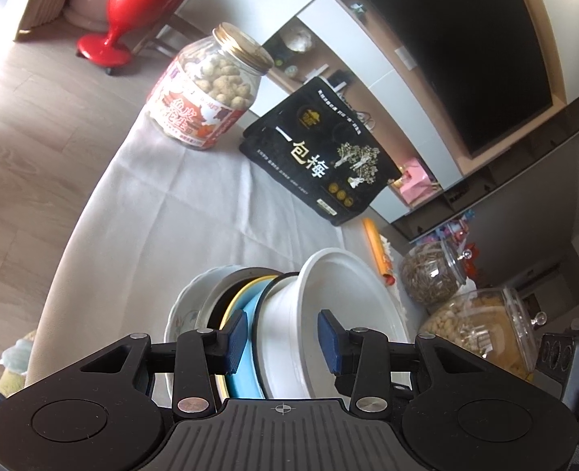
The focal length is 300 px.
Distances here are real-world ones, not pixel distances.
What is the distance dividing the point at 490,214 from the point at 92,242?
11.039ft

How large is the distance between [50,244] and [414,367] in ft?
2.291

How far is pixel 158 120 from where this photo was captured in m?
0.330

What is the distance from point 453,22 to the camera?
4.041ft

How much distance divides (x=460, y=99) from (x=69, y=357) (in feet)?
7.325

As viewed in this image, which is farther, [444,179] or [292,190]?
[444,179]

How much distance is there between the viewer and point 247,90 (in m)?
0.344

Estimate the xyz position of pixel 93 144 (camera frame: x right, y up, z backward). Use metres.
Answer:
(-0.560, 0.266, -0.708)

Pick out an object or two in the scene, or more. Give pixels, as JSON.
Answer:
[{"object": "blue plate", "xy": [247, 365]}, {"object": "patterned plate", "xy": [184, 312]}]

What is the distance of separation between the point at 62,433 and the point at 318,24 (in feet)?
5.275

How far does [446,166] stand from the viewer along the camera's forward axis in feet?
6.618

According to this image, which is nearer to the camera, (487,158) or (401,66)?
(401,66)

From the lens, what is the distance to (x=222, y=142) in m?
0.431

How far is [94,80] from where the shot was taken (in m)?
0.807

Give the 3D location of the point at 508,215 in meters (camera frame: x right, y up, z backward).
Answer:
(2.418, 0.241, -2.692)

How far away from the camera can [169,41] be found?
1.169 m

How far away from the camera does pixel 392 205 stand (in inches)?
90.92

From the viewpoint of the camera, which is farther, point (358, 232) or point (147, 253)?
point (358, 232)
